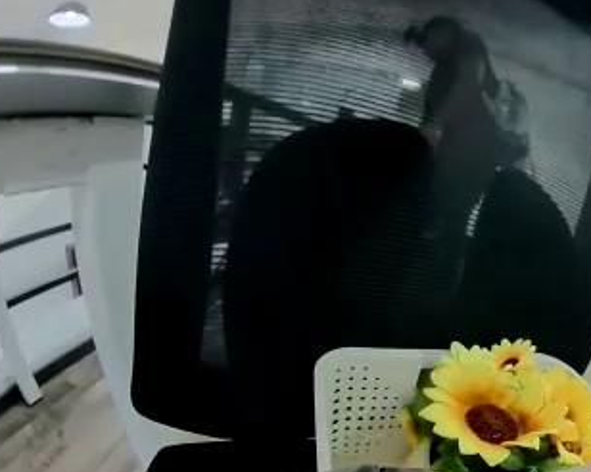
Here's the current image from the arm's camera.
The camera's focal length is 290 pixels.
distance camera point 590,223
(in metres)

0.201 m

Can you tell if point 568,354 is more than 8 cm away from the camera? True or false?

true

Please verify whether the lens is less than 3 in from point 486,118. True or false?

false

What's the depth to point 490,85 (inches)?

8.1 in

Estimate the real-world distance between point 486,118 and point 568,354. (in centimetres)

25.6 cm

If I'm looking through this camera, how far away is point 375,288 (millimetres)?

219 mm

